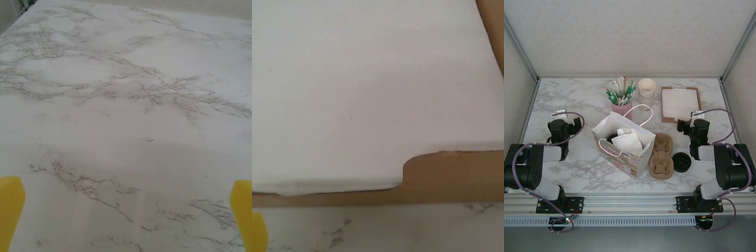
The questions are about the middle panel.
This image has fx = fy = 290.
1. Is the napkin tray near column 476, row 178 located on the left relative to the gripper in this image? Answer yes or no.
No.
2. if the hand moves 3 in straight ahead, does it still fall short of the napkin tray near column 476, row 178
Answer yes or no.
No.
